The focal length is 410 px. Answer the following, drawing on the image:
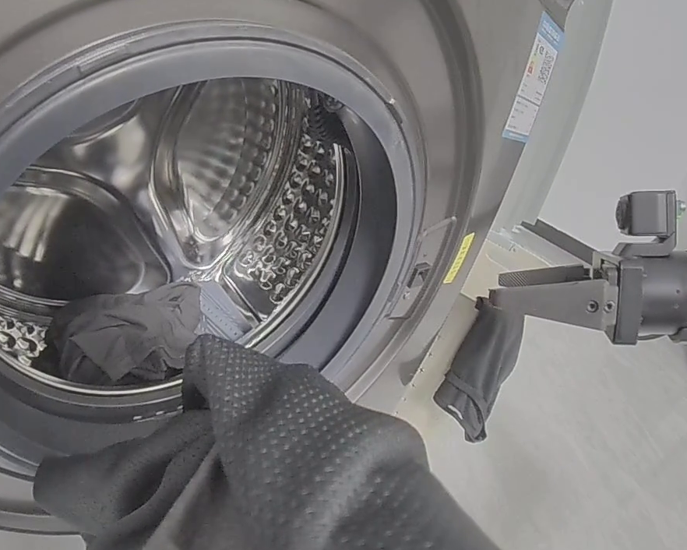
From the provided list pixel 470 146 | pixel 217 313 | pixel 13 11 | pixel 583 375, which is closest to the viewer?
pixel 13 11

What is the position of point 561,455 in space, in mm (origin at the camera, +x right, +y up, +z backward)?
(511, -430, -892)

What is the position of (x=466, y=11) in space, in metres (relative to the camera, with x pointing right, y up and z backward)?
(0.081, 0.155, -0.211)

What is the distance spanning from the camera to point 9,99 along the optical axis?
0.098 meters

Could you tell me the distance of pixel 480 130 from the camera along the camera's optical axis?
0.298m

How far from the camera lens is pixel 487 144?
316 millimetres

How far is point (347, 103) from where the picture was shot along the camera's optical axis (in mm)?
197

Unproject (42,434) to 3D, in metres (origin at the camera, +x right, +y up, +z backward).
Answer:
(-0.189, -0.115, -0.218)

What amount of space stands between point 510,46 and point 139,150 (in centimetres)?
38.6

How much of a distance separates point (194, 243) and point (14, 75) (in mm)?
451

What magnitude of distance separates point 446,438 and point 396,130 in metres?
0.773

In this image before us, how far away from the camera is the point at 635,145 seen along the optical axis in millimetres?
1930

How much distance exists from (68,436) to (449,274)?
0.350 m

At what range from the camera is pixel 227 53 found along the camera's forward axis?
0.139 meters

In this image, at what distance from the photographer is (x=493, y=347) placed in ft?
2.064

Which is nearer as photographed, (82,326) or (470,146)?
(470,146)

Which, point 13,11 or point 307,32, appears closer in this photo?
point 13,11

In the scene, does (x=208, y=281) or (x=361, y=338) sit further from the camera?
(x=208, y=281)

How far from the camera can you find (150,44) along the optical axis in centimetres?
11.8

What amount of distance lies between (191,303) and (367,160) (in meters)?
0.312

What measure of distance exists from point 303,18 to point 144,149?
323mm

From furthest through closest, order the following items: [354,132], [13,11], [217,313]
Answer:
[217,313] → [354,132] → [13,11]

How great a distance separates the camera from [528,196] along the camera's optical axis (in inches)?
84.13
